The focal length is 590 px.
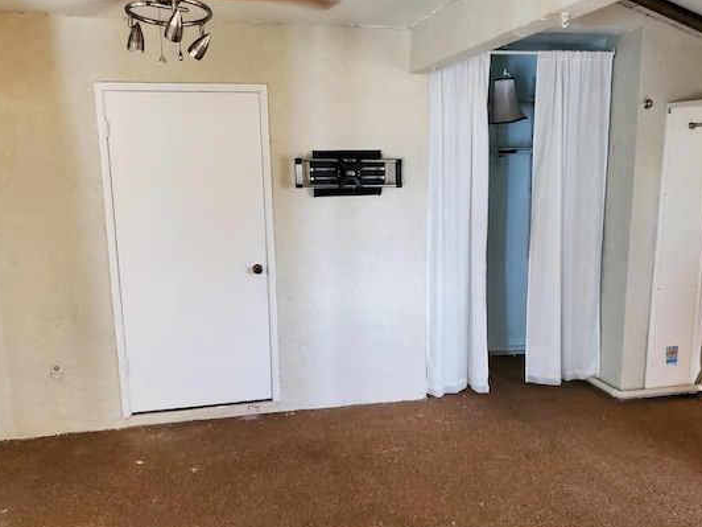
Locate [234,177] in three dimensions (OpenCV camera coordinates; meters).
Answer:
(-0.67, -0.49, 3.44)

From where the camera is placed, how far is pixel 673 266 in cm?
370

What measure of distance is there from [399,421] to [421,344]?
55 cm

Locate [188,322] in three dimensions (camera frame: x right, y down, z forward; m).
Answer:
(-0.95, 0.35, 3.52)

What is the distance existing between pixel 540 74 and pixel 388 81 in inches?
38.5

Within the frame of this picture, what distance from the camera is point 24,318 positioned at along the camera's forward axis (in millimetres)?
3352

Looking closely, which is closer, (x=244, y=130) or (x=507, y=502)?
(x=507, y=502)

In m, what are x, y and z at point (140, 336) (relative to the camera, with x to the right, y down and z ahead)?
(-1.22, 0.42, 3.48)

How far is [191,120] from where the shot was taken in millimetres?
3362

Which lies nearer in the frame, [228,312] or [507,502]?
[507,502]

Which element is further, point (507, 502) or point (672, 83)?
point (672, 83)

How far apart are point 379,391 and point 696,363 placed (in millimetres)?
2108

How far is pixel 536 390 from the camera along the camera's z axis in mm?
3940

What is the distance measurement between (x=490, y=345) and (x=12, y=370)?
327cm

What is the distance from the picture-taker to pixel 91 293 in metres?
3.39

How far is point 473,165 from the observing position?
370cm

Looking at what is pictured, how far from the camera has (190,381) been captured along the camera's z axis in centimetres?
357

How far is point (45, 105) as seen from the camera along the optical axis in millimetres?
3223

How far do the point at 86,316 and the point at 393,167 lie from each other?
197 cm

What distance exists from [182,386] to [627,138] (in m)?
3.12

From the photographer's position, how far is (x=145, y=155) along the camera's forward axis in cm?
334
